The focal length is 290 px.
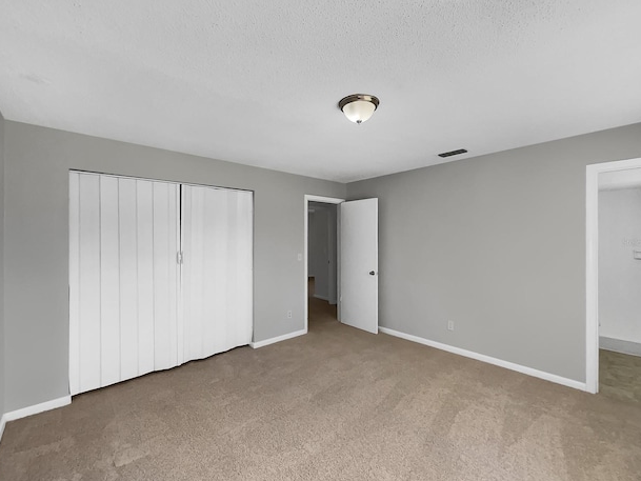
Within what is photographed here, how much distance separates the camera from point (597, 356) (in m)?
2.61

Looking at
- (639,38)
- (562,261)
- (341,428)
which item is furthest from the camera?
(562,261)

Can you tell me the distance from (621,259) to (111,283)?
5.94 meters

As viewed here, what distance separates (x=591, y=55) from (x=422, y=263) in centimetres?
276

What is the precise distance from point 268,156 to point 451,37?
7.71ft

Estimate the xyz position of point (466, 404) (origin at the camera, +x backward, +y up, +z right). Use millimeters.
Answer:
(-2472, -1419, 1268)

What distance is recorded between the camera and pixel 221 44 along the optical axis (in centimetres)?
144

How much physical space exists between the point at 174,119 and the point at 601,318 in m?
5.48

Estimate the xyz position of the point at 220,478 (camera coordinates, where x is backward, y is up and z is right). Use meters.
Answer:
(-1.74, -1.43, -0.60)

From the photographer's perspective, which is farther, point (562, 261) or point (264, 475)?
point (562, 261)

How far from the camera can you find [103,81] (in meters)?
1.78

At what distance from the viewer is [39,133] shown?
8.04ft

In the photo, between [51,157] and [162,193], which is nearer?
[51,157]

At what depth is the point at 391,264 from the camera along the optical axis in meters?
4.34

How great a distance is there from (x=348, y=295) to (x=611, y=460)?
333 cm

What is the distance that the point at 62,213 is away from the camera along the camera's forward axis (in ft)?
8.34

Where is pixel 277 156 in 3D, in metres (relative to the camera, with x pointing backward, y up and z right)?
(-3.38, 0.98, -0.50)

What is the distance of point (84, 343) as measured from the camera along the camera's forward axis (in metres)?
2.71

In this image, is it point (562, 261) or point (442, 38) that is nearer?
point (442, 38)

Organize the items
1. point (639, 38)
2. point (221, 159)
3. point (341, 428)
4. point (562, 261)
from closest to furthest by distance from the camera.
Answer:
point (639, 38) → point (341, 428) → point (562, 261) → point (221, 159)

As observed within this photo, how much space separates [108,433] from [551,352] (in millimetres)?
3950

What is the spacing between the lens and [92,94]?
1.94m

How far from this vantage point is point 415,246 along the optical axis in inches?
159
